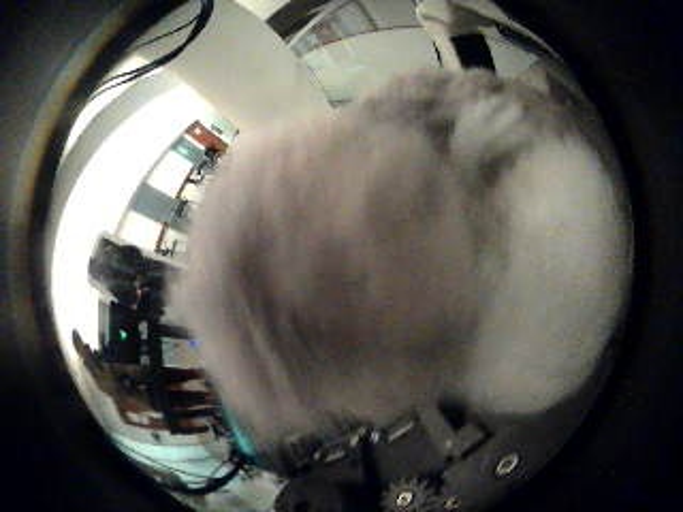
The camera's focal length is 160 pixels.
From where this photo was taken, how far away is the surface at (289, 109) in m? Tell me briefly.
Approximately 0.696 meters.

